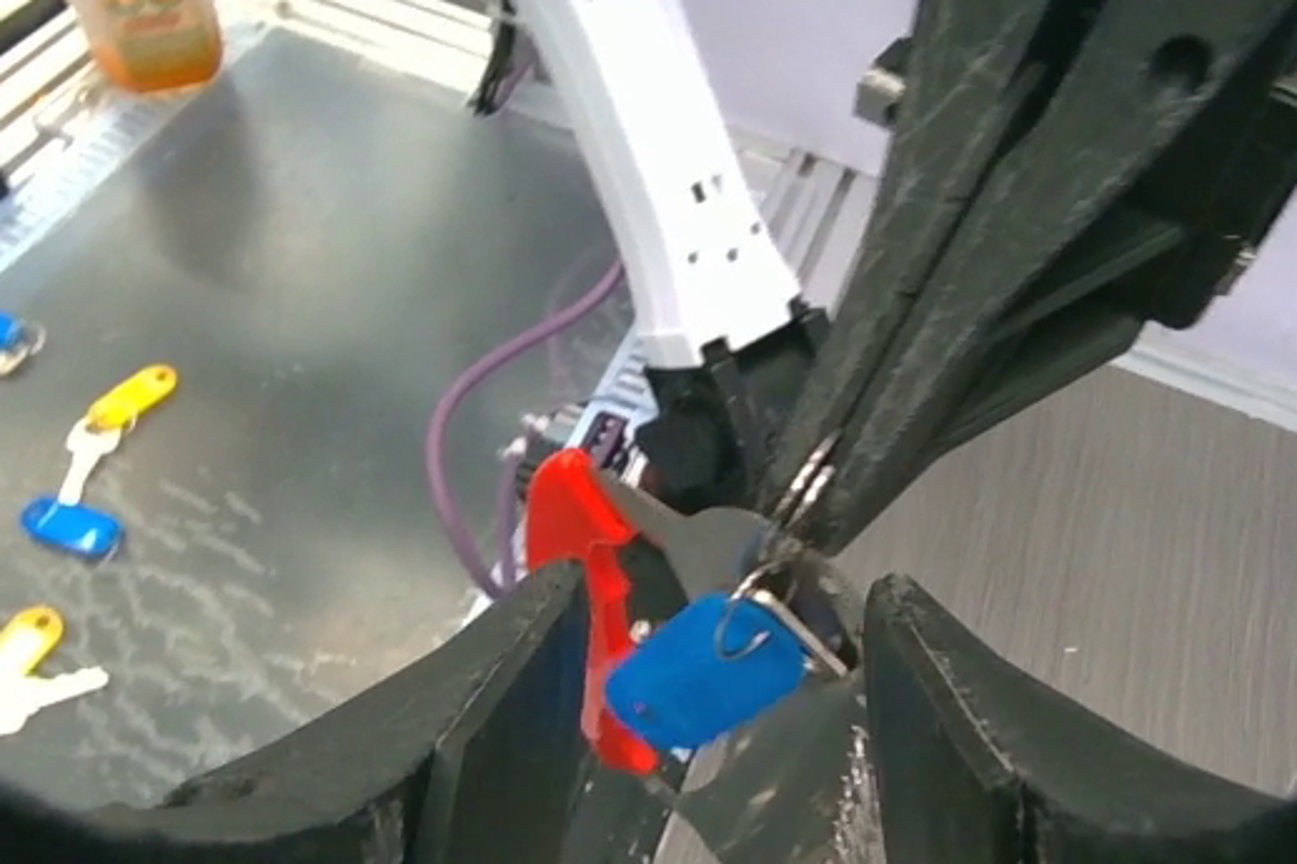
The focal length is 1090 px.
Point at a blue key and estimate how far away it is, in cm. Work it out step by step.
Pixel: (699, 679)
Edges: (665, 625), (740, 722)
Size in pixels = √((740 − 665)² + (722 − 625)²) = 123 px
Actual size ≈ 2.0 cm
Depth = focal length × actual size ÷ size in pixels = 1090 × 2.0 ÷ 123 = 17.7 cm
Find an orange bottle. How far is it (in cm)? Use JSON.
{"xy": [148, 58], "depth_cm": 67.5}
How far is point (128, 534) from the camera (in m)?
0.53
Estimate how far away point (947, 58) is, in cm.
14.7
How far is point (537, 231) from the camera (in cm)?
69.3
